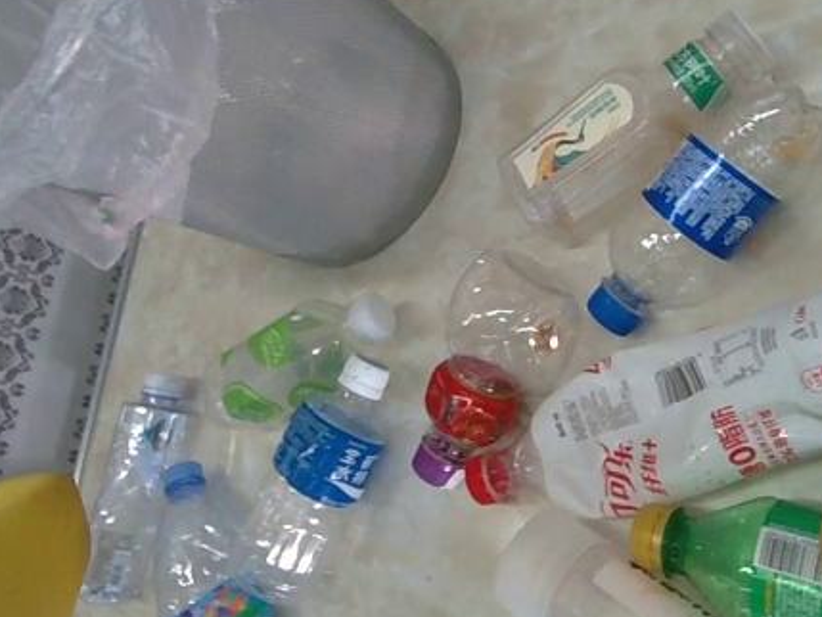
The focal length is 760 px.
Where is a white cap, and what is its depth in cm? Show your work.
Location: (547, 548)
Edges: (511, 612), (574, 518)
Size in pixels = sqrt((574 - 511)^2 + (612 - 518)^2) = 113 px
Real size: about 5.5 cm
Depth = focal length * real size / size in pixels = 760 * 5.5 / 113 = 37.0 cm
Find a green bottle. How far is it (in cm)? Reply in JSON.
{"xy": [750, 554], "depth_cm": 30.7}
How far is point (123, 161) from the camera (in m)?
0.379
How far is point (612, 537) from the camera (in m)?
0.397
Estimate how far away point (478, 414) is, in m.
0.427
